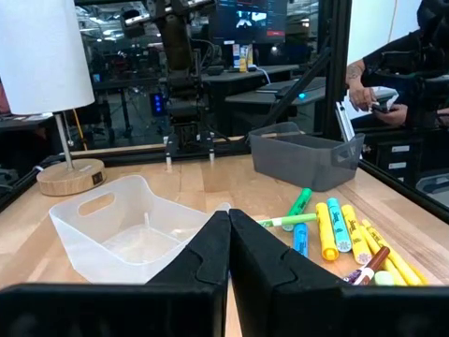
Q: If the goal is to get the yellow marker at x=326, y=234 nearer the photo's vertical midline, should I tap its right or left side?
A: right
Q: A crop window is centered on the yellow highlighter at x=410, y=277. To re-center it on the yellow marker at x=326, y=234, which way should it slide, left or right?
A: left
